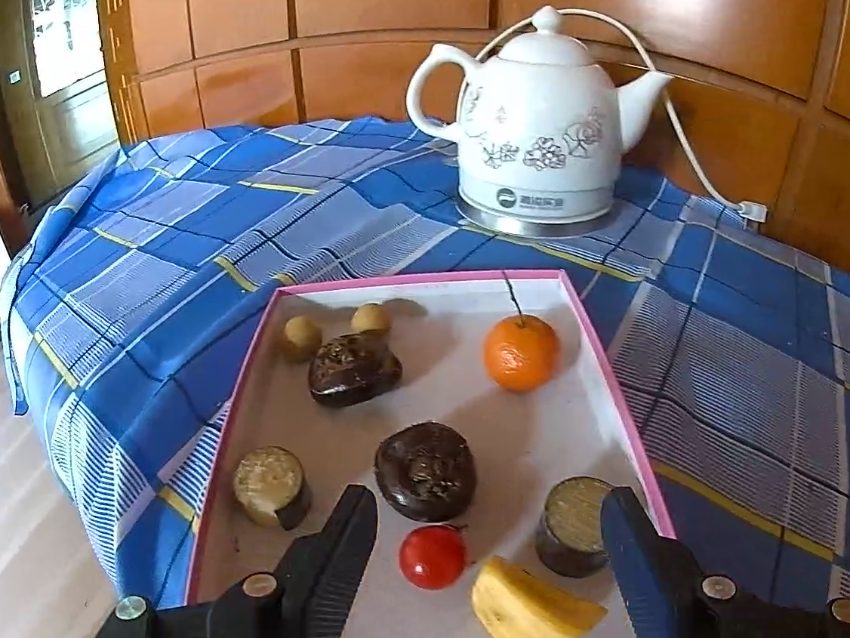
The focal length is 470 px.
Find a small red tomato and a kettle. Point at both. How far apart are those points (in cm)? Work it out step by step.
Small red tomato: at (429, 556), depth ~ 16.2 cm
Kettle: at (543, 129), depth ~ 32.4 cm
Offset across the image ~ 26.4 cm
Depth offset = 32.4 - 16.2 = 16.2 cm
Distance = sqrt(offset across the image**2 + depth offset**2) = sqrt(26.4**2 + 16.2**2) = 31.0 cm
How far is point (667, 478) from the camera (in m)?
0.215
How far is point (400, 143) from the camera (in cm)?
57.2
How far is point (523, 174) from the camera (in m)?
0.350
